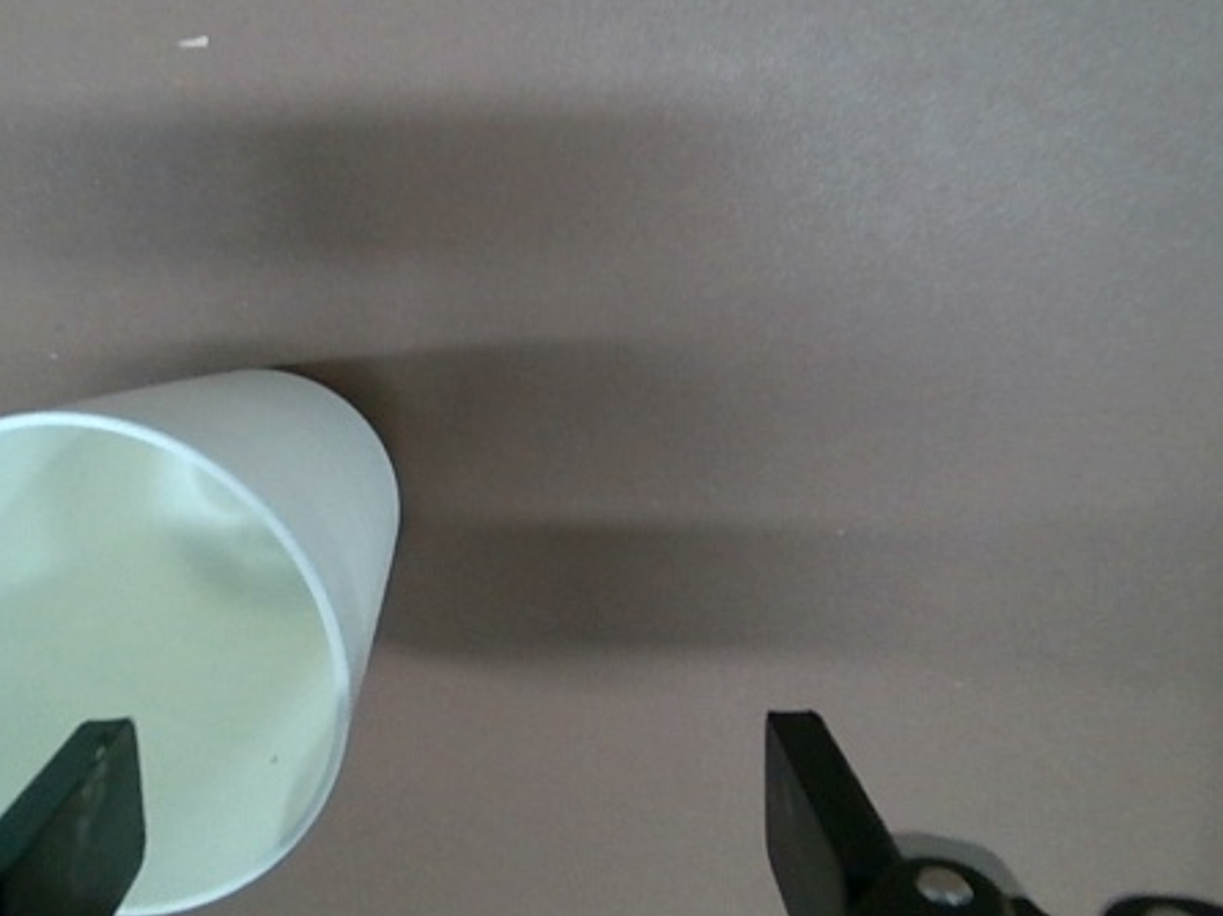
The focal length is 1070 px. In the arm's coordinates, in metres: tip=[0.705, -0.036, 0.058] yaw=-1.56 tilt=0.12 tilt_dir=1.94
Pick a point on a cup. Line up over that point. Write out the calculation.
Cup: pixel (165, 555)
Going straight down, the gripper lands at: (501, 584)
Offset right in the image ≈ -0.069 m
Offset up in the image ≈ 0.008 m
Image right, in the arm's axes = (cos(yaw), sin(yaw)) = (cos(-1.56), sin(-1.56)) = (0.011, -1.000)
Image up, in the arm's axes = (-sin(yaw), cos(yaw)) = (1.000, 0.011)
Move = offset right × image right + offset up × image up = -0.069 × (0.011, -1.000) + 0.008 × (1.000, 0.011) = (0.007, 0.069) m
New position = tip + move = (0.705, -0.036) + (0.007, 0.069) = (0.712, 0.033) m
Distance to move = √(0.007² + 0.069²) = 0.069 m
Already lined up (within 0.02 m)? 0.069 ≥ 0.02, so no
